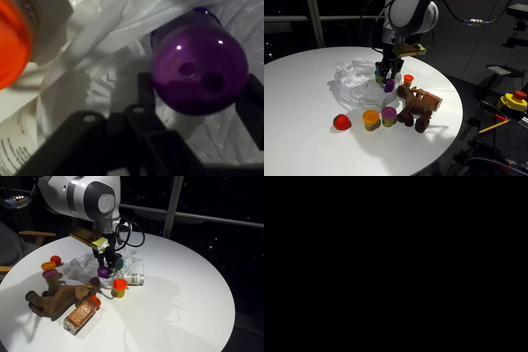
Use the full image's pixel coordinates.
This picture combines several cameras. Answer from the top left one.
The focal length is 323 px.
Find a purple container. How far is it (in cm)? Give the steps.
Location: (200, 60)
Edges: (171, 20), (222, 110)
Apparent span = √((222 - 171)² + (110 - 20)²) = 103 px
True span ≈ 5.0 cm
Distance = focal length · true span / apparent span = 323 · 5.0 / 103 = 15.7 cm
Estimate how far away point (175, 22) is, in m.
0.17
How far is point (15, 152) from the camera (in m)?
0.18
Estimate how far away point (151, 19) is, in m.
0.17
